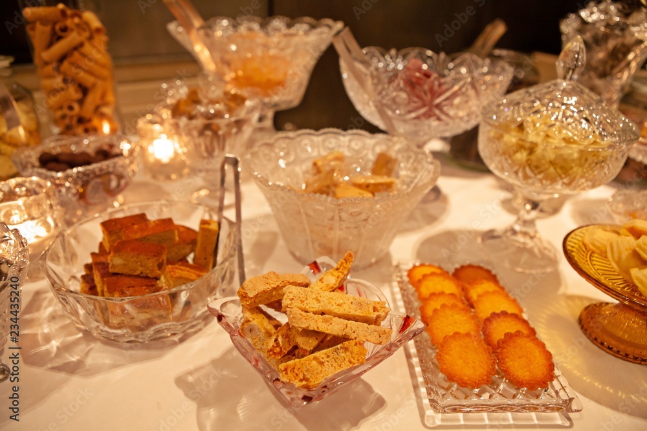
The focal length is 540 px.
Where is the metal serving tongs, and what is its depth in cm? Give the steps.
Location: (237, 205)
Opposite edges: (227, 154), (241, 283)
Size in pixels = √((241 - 227)² + (283 - 154)²) = 130 px
Physical size ≈ 11.7 cm
Distance = focal length × physical size / size in pixels = 540 × 11.7 / 130 = 48.6 cm
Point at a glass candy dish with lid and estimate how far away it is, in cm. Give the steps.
Location: (550, 154)
Opposite edges: (507, 265), (581, 40)
Size in pixels = √((581 - 507)² + (265 - 40)²) = 237 px
Physical size ≈ 22.9 cm
Distance = focal length × physical size / size in pixels = 540 × 22.9 / 237 = 52.2 cm
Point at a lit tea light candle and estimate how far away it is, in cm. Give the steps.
Location: (160, 151)
Opposite edges: (142, 117), (176, 178)
Size in pixels = √((176 - 142)² + (178 - 117)²) = 70 px
Physical size ≈ 8.7 cm
Distance = focal length × physical size / size in pixels = 540 × 8.7 / 70 = 67.1 cm
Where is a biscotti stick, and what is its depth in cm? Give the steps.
Location: (338, 326)
Opposite edges: (285, 313), (390, 338)
Size in pixels = √((390 - 285)² + (338 - 313)²) = 108 px
Physical size ≈ 7.3 cm
Distance = focal length × physical size / size in pixels = 540 × 7.3 / 108 = 36.5 cm
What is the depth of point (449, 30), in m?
0.896
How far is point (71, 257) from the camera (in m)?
0.488
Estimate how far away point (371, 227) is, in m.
0.497
